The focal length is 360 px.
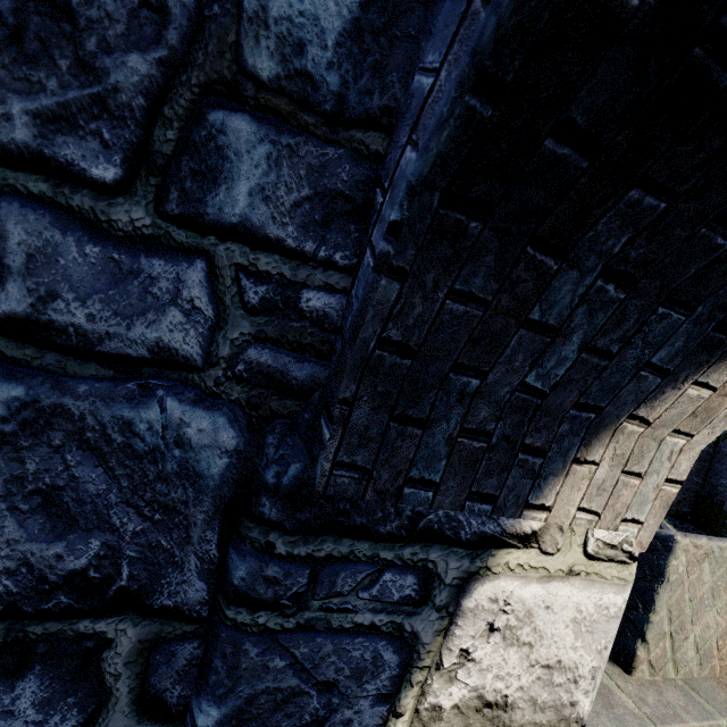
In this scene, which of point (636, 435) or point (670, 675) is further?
point (670, 675)

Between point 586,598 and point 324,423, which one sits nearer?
point 324,423

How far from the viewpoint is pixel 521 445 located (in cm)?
105

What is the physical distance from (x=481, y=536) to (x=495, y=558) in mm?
100

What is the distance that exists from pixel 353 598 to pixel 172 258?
99 cm

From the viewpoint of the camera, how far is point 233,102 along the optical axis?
0.82m

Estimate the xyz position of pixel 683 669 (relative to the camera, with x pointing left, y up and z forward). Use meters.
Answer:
(-2.17, -2.08, 2.47)

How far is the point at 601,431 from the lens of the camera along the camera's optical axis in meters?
1.11

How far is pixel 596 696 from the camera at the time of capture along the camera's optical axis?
2129mm

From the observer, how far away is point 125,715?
95 centimetres

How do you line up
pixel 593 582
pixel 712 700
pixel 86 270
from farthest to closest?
1. pixel 712 700
2. pixel 593 582
3. pixel 86 270

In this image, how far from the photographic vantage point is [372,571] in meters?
1.01

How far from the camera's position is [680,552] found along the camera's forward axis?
229cm

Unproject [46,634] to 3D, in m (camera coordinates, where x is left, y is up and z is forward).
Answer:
(0.76, -0.65, 0.87)

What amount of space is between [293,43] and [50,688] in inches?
65.0

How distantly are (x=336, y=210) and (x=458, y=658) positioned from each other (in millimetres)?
1368

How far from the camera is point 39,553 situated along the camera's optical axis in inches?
33.0

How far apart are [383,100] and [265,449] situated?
0.91 m

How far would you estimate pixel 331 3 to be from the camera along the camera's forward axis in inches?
33.6

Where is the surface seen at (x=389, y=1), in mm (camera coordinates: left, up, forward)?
(-61, 863, 867)

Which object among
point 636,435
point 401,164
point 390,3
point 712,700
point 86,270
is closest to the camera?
point 401,164

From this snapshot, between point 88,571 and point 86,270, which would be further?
point 88,571

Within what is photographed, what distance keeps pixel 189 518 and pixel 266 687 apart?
19.9 inches
